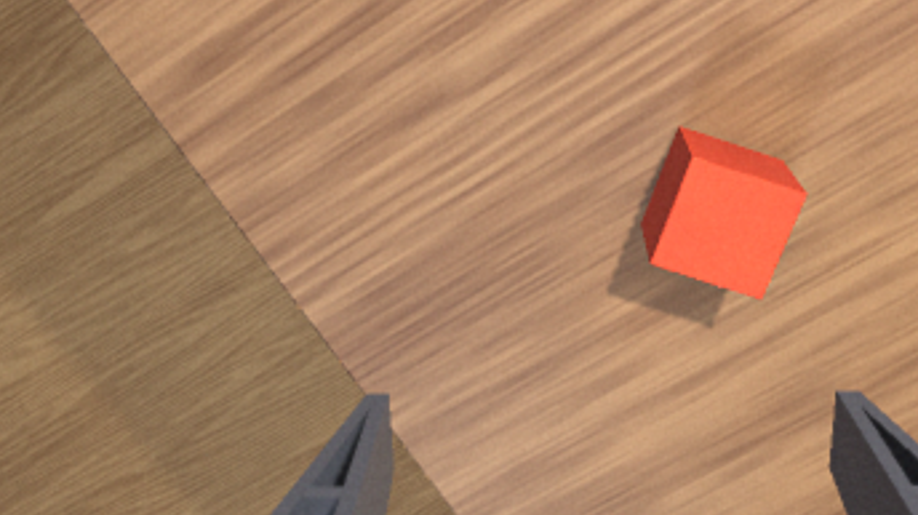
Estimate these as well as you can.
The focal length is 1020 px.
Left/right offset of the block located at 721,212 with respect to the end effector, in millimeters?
right: 52 mm
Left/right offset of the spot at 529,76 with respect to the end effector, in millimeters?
left: 13 mm
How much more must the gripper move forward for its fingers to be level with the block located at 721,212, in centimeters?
18.8 cm
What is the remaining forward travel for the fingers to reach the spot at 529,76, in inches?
9.1 in
